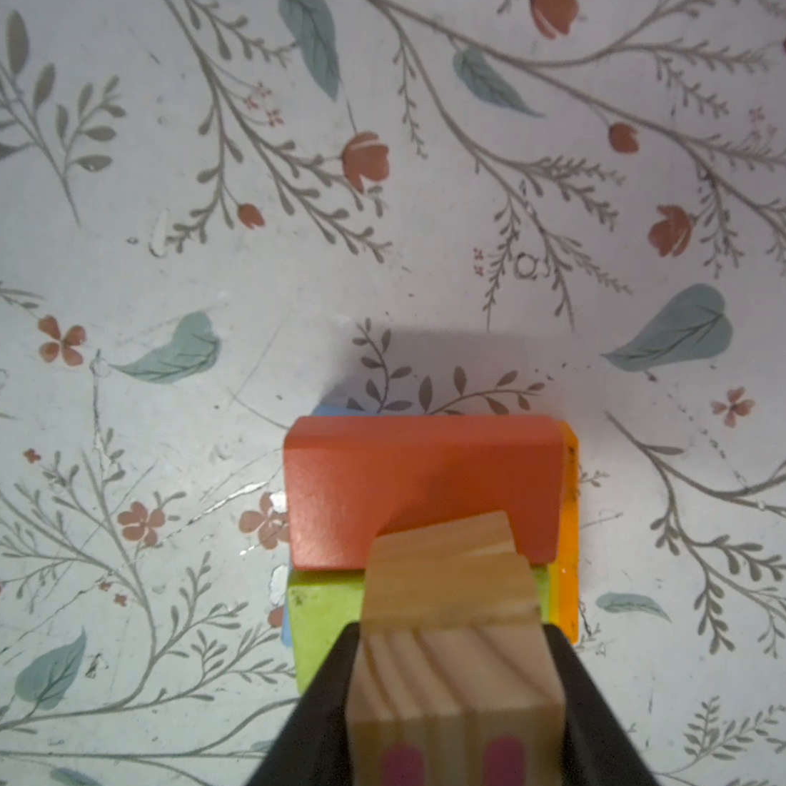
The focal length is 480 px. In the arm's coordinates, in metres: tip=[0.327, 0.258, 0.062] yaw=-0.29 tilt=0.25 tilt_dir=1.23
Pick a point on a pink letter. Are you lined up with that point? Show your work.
Pink letter: at (451, 710)
Going straight down, the gripper lands at: (448, 652)
Gap right in the picture: about 0.000 m
Gap up in the picture: about 0.015 m (measured parallel to the ground, though from here the point appears below the landing spot)
Picture right, in the arm's axes = (cos(yaw), sin(yaw)) = (cos(-0.29), sin(-0.29)) = (0.958, -0.286)
Picture up, in the arm's axes = (-sin(yaw), cos(yaw)) = (0.286, 0.958)
Move = gap right * picture right + gap up * picture up = 0.000 * (0.958, -0.286) + 0.015 * (0.286, 0.958) = (0.004, 0.014) m
Target = tip + move = (0.327, 0.258) + (0.004, 0.014) = (0.331, 0.272) m
Distance to move = sqrt(0.004^2 + 0.014^2) = 0.015 m
Lined up (within 0.02 m)? 0.015 < 0.02, so yes
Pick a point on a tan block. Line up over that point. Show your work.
Tan block: at (451, 570)
Going straight down, the gripper lands at: (448, 652)
Gap right in the picture: about 0.001 m
Gap up in the picture: about 0.018 m
Picture right, in the arm's axes = (cos(yaw), sin(yaw)) = (cos(-0.29), sin(-0.29)) = (0.958, -0.286)
Picture up, in the arm's axes = (-sin(yaw), cos(yaw)) = (0.286, 0.958)
Move = gap right * picture right + gap up * picture up = 0.001 * (0.958, -0.286) + 0.018 * (0.286, 0.958) = (0.006, 0.017) m
Target = tip + move = (0.327, 0.258) + (0.006, 0.017) = (0.333, 0.275) m
Distance to move = sqrt(0.006^2 + 0.017^2) = 0.018 m
Lined up before moving (within 0.02 m)? 0.018 < 0.02, so yes
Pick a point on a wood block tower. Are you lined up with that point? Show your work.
Wood block tower: at (417, 473)
Going straight down, the gripper lands at: (448, 652)
Gap right in the picture: about -0.007 m
Gap up in the picture: about 0.029 m
Picture right, in the arm's axes = (cos(yaw), sin(yaw)) = (cos(-0.29), sin(-0.29)) = (0.958, -0.286)
Picture up, in the arm's axes = (-sin(yaw), cos(yaw)) = (0.286, 0.958)
Move = gap right * picture right + gap up * picture up = -0.007 * (0.958, -0.286) + 0.029 * (0.286, 0.958) = (0.002, 0.030) m
Target = tip + move = (0.327, 0.258) + (0.002, 0.030) = (0.329, 0.288) m
Distance to move = sqrt(0.002^2 + 0.030^2) = 0.030 m
Lined up (within 0.02 m)? 0.030 >= 0.02, so no
